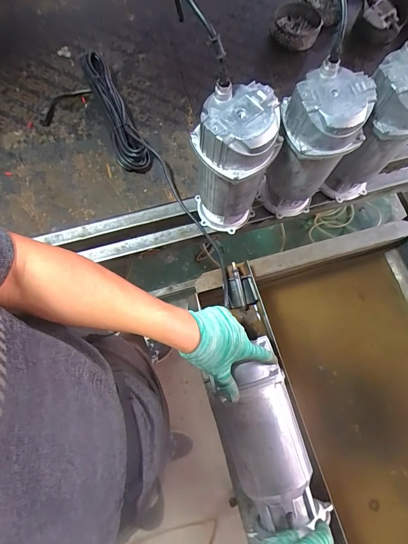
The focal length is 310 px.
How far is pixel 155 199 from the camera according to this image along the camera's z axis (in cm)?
74.3

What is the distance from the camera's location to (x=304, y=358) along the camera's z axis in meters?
0.832

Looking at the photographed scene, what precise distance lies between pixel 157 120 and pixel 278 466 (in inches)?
32.03

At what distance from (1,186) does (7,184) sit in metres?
0.014

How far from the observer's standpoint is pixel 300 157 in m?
0.526

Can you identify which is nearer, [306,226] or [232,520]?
[232,520]

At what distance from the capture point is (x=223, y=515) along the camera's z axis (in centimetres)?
119.9

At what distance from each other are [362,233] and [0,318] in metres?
0.725

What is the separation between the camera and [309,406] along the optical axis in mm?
813

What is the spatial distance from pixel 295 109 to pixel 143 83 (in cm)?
54.1

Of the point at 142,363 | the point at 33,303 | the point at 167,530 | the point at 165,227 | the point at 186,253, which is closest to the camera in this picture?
the point at 33,303

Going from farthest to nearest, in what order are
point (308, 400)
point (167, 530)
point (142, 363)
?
1. point (167, 530)
2. point (308, 400)
3. point (142, 363)

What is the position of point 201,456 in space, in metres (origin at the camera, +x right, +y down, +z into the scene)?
(-0.012, 0.781, 1.308)

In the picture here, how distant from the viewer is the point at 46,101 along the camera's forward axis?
0.835 metres

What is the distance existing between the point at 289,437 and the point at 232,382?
0.128m

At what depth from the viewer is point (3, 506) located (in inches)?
8.31

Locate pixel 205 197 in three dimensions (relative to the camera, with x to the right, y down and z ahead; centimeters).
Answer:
(0.4, -15.2, 62.9)

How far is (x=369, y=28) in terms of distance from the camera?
0.878 meters

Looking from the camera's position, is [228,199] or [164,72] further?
[164,72]

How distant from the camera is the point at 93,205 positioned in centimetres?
74.1

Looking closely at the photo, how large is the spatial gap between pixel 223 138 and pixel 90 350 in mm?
345

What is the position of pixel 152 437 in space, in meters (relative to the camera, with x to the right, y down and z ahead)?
(-0.074, 0.238, 0.446)

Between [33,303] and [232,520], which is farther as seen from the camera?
[232,520]
